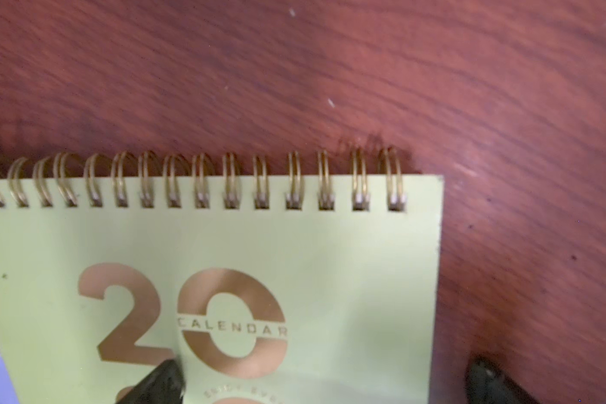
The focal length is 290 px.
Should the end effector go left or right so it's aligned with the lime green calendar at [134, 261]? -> left
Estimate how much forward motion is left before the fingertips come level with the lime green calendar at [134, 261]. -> 0.8 cm
